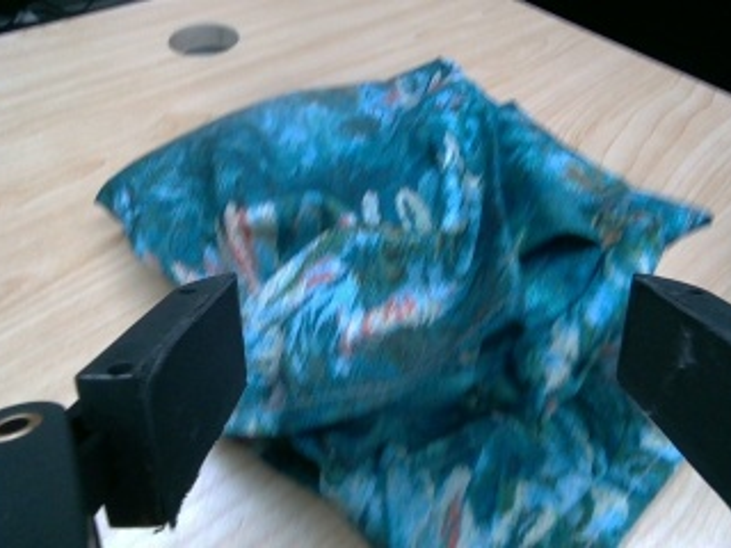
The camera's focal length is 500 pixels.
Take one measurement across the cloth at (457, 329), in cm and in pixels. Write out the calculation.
Physical size ≈ 23.2 cm
Opposite edges: (156, 151), (677, 460)
Apparent size = sqrt((677 - 156)^2 + (460 - 151)^2) = 606 px
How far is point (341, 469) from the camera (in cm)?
13.6
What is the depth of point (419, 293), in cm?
15.0
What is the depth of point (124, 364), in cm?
6.7
